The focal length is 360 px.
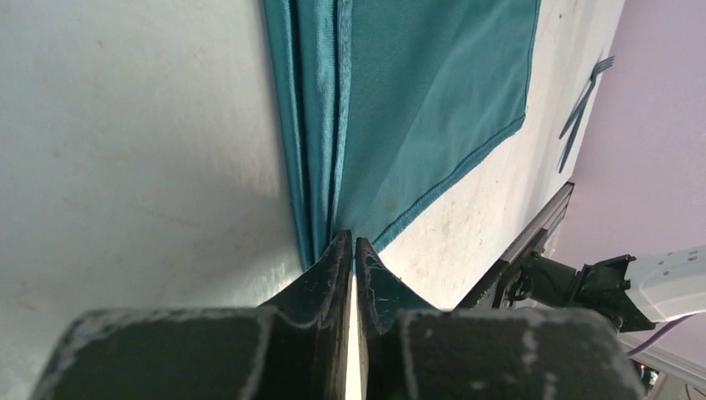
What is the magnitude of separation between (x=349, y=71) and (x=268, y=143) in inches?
1.55

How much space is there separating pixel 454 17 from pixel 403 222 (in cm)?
10.4

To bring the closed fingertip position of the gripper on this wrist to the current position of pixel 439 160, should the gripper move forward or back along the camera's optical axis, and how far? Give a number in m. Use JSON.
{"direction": "forward", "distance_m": 0.059}

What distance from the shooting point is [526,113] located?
325 mm

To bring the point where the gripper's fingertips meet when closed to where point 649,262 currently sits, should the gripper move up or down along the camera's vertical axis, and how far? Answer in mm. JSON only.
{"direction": "down", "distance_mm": 52}

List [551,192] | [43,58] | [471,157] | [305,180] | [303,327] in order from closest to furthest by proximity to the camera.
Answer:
[303,327], [43,58], [305,180], [471,157], [551,192]

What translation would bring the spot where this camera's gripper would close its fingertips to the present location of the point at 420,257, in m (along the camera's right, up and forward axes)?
(0.045, -0.019, 0.086)

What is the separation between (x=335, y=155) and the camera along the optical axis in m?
0.131

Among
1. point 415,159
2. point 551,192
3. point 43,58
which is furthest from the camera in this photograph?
point 551,192

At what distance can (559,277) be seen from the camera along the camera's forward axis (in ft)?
1.550

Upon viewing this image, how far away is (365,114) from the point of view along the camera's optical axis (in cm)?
14.3

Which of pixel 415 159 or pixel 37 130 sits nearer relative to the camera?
pixel 37 130

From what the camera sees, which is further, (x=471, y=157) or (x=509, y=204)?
(x=509, y=204)

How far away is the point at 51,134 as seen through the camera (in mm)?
72

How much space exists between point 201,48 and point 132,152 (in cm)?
3.1

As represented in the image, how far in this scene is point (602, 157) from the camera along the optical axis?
0.674m

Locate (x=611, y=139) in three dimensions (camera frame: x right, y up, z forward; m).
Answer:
(0.474, 0.115, 0.654)

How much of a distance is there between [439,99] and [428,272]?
123mm

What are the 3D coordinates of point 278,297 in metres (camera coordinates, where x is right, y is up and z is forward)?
(-0.018, -0.023, 0.084)

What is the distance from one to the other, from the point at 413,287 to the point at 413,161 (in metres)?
0.096

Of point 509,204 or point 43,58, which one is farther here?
point 509,204

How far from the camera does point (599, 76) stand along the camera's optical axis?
590 millimetres

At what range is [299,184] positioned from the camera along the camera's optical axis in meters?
0.124

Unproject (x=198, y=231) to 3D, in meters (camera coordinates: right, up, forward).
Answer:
(-0.046, -0.009, 0.104)

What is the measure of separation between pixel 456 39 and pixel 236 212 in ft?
0.476

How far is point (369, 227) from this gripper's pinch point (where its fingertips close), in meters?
0.022

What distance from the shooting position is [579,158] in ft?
2.294
